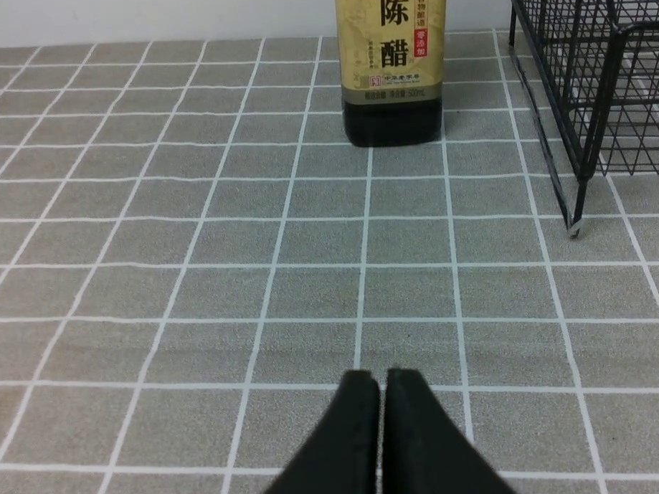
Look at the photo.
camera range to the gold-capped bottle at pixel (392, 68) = 0.380 m
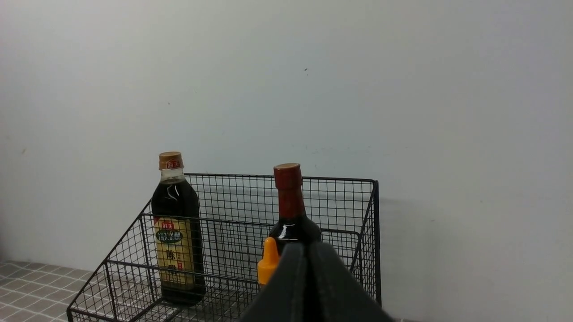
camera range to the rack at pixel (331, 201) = 0.639 m
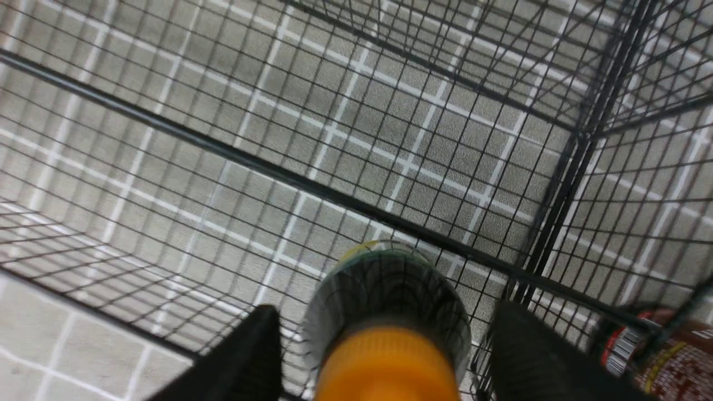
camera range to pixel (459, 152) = 0.284 m
